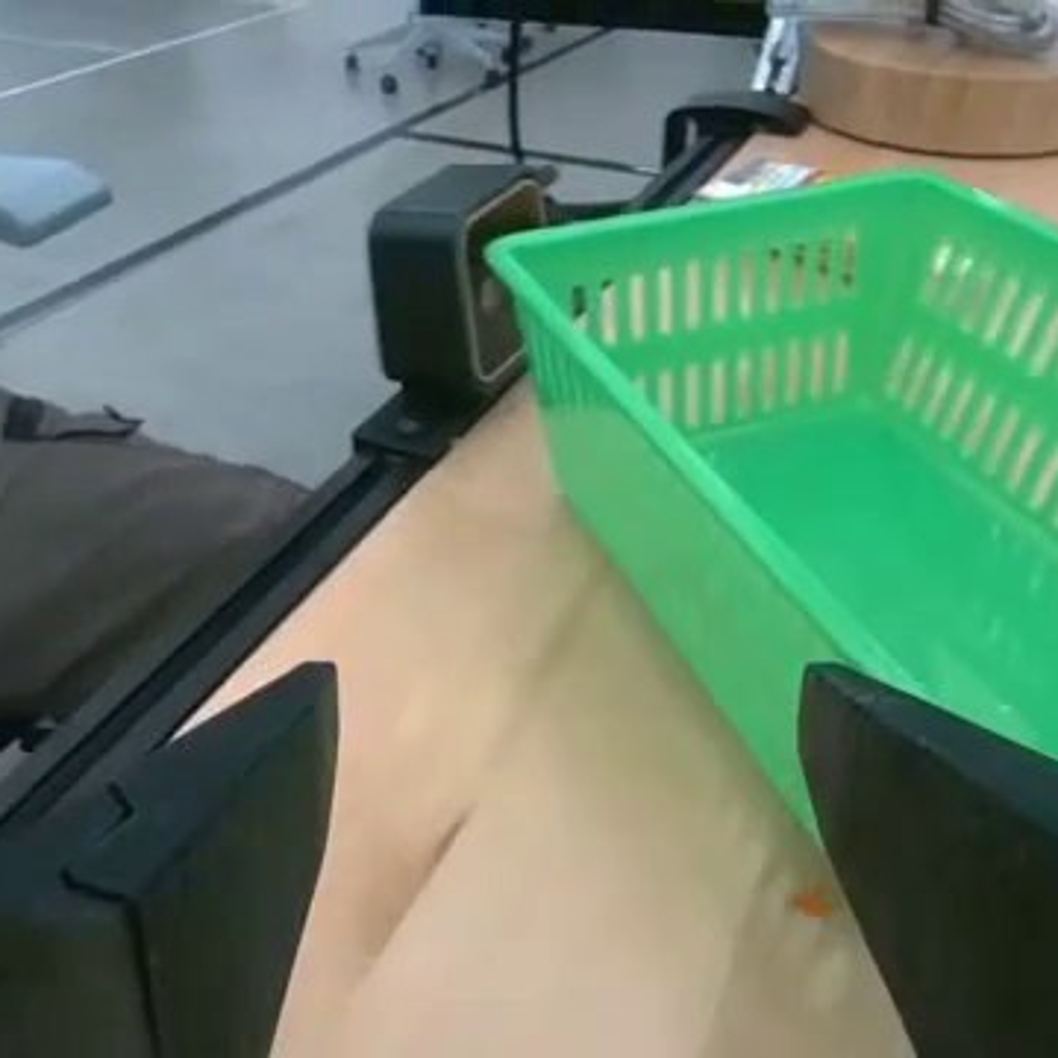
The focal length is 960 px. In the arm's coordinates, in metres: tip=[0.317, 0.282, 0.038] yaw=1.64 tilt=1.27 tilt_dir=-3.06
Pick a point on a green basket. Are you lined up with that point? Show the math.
Green basket: pixel (944, 501)
Going straight down, the gripper lands at: (579, 938)
Gap right in the picture ≈ 0.090 m
Gap up in the picture ≈ 0.104 m
Picture right, in the arm's axes = (cos(yaw), sin(yaw)) = (cos(1.64), sin(1.64)) = (-0.069, 0.998)
Picture up, in the arm's axes = (-sin(yaw), cos(yaw)) = (-0.998, -0.069)
Move = gap right * picture right + gap up * picture up = 0.090 * (-0.069, 0.998) + 0.104 * (-0.998, -0.069) = (-0.110, 0.083) m
Goal = tip + move = (0.317, 0.282) + (-0.110, 0.083) = (0.207, 0.365) m
Distance to move = sqrt((-0.110)^2 + 0.083^2) = 0.138 m
Lined up (within 0.02 m)? 0.138 >= 0.02, so no
